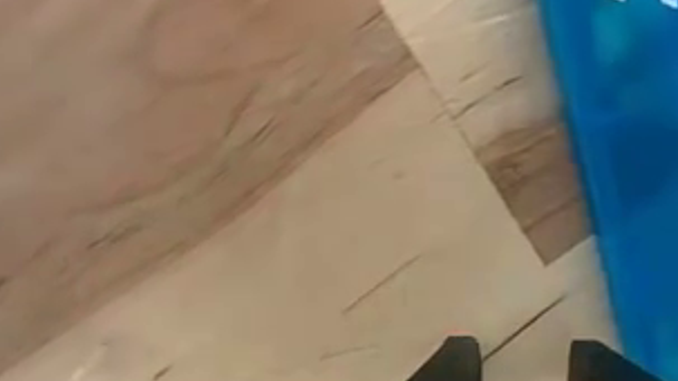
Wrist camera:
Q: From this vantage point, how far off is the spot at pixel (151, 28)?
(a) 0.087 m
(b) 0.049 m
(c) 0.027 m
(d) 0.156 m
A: (a) 0.087 m
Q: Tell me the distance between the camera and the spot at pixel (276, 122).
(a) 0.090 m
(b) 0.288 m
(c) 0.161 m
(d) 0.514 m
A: (a) 0.090 m
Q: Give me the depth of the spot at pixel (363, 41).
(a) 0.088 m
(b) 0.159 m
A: (a) 0.088 m
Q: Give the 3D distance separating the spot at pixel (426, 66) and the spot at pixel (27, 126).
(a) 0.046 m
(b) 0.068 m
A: (a) 0.046 m
